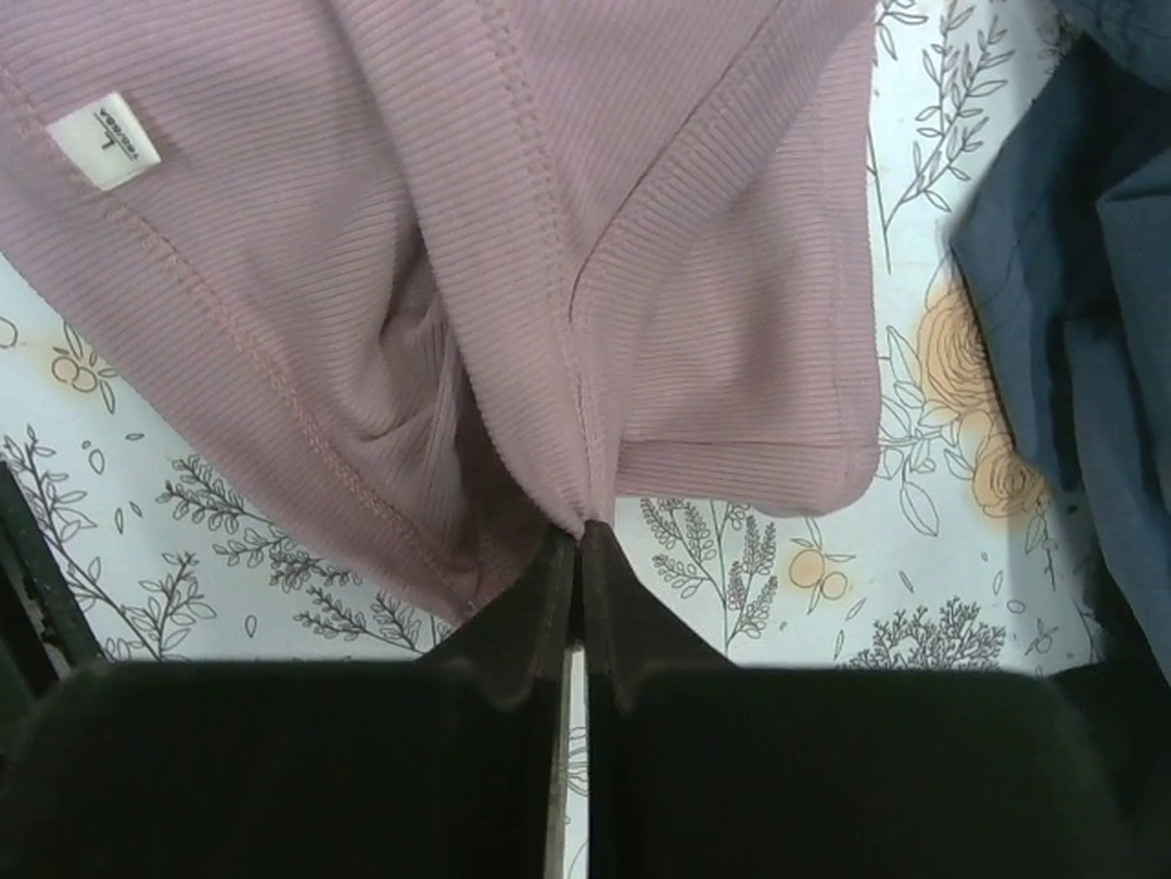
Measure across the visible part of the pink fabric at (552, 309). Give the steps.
Physical span ~ 16.6 cm
Endpoints: (57, 309), (871, 309)
Apparent span = 871 - 57 = 814 px
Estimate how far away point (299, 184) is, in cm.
12.8
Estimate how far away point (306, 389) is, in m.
0.142
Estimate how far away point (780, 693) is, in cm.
3.3
